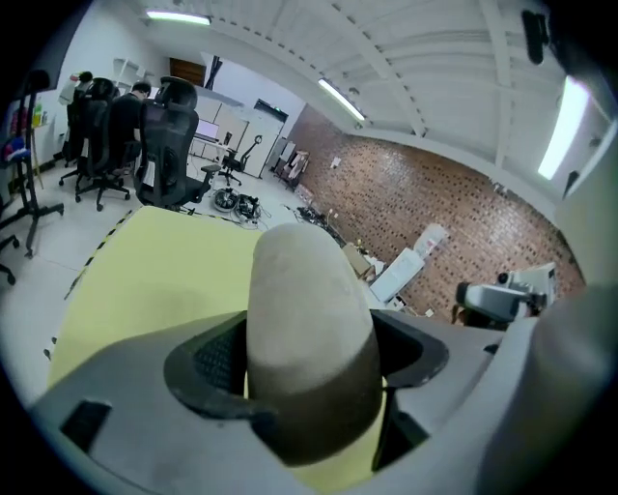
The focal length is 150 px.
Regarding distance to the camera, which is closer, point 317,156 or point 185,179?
point 185,179

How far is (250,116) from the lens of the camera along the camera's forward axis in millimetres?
3056

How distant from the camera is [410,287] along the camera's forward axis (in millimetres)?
1919

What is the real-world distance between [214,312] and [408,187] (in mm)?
2949

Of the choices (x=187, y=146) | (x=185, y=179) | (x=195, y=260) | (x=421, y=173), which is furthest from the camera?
(x=421, y=173)

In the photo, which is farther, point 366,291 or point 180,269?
point 366,291

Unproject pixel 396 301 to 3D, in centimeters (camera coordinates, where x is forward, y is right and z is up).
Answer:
(183.4, 125.2, -83.3)

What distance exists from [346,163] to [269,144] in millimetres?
2280

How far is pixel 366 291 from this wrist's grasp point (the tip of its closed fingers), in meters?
2.194

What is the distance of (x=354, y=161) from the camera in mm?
3221

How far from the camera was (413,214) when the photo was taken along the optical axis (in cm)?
206.9

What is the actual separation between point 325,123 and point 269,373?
6404 millimetres

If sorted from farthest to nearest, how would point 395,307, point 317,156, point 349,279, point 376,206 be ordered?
point 317,156, point 376,206, point 395,307, point 349,279

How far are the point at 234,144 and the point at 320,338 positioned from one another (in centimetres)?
482.5

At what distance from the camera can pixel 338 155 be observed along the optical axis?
3.699 meters

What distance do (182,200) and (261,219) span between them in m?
1.285

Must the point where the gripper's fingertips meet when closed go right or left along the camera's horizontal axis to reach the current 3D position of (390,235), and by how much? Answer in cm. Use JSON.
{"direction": "right", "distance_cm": 141.2}

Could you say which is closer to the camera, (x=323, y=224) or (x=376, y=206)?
(x=376, y=206)

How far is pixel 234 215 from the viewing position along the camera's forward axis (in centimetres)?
180.4

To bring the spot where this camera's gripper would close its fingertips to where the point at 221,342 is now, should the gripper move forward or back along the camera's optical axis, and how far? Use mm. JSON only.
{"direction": "back", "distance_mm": 46}

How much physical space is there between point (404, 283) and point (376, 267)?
488 mm

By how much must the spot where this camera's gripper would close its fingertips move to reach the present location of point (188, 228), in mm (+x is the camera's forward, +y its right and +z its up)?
(179, -293, 88)

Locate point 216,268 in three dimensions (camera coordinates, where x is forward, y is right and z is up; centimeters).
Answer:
(25.2, -17.7, -4.9)

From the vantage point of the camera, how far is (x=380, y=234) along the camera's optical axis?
97.99 inches

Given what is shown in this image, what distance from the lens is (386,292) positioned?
6.329ft

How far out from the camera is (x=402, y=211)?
2.233 metres

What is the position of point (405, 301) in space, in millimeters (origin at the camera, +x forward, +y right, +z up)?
(1938, 1486, -899)
